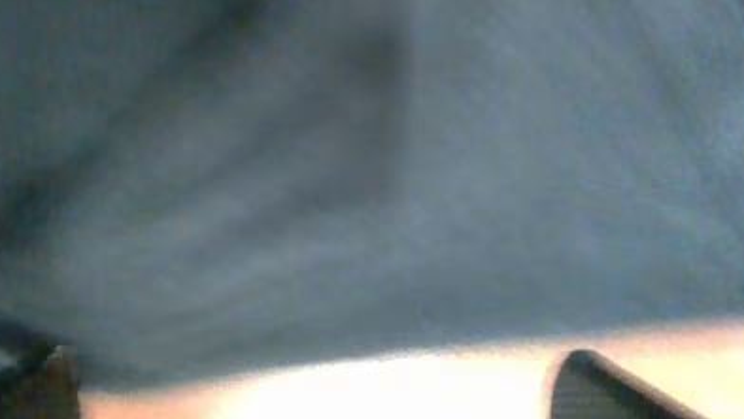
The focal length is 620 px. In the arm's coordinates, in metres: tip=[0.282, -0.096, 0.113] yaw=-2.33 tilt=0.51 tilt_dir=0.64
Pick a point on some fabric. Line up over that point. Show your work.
Fabric: pixel (301, 89)
Where the gripper would land: (502, 149)
Error right in the picture ≈ -0.075 m
Error up in the picture ≈ 0.010 m
Picture right, in the arm's axes = (cos(yaw), sin(yaw)) = (cos(-2.33), sin(-2.33)) = (-0.688, -0.725)
Picture up, in the arm's axes = (-sin(yaw), cos(yaw)) = (0.725, -0.688)
Move = error right × picture right + error up × picture up = -0.075 × (-0.688, -0.725) + 0.010 × (0.725, -0.688) = (0.059, 0.047) m
New position = tip + move = (0.282, -0.096) + (0.059, 0.047) = (0.341, -0.049) m
Length of the move = √(0.059² + 0.047²) = 0.075 m
Lined up before the move (within 0.02 m)? 0.075 ≥ 0.02, so no
